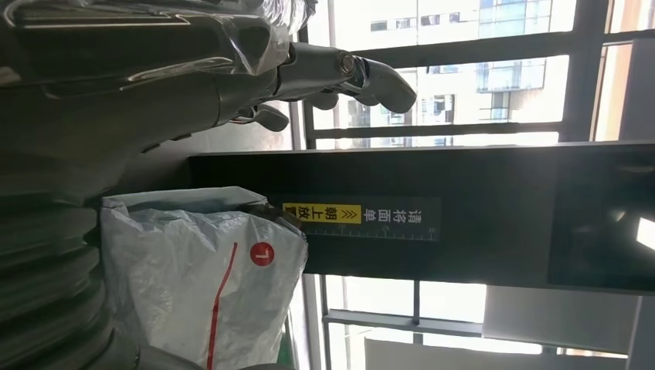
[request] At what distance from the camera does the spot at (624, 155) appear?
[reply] The spot at (624, 155) sits about 269 millimeters away.
